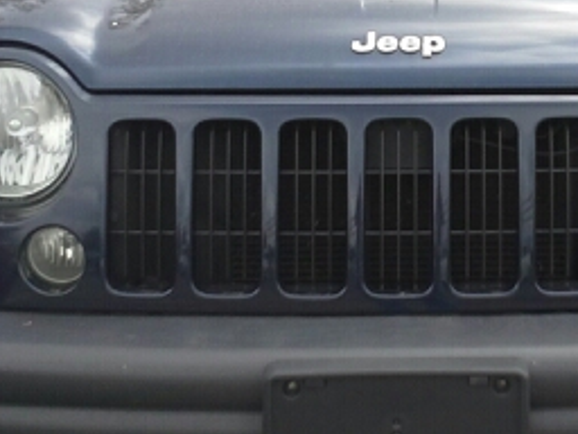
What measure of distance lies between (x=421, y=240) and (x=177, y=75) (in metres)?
0.47

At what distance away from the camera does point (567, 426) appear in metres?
2.35

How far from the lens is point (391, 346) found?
2.37 m

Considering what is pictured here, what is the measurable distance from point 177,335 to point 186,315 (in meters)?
0.06

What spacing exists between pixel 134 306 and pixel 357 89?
0.49 metres

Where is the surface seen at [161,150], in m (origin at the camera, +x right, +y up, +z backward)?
(-0.20, 0.11, -2.51)

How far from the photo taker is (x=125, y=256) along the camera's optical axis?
2523 millimetres

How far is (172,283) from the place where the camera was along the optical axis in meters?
2.50

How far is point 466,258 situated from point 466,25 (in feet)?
1.25

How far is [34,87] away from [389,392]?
76cm

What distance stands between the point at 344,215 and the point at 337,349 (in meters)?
0.23

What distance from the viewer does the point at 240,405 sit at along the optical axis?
2382 mm

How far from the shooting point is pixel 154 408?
94.9 inches

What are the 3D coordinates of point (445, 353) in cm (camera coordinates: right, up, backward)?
(24, -21, -235)

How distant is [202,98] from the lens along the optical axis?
8.15 feet

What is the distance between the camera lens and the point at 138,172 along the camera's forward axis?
2518 mm

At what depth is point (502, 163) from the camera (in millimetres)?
2461

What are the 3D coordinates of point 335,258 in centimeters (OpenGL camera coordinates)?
(7, -7, -249)
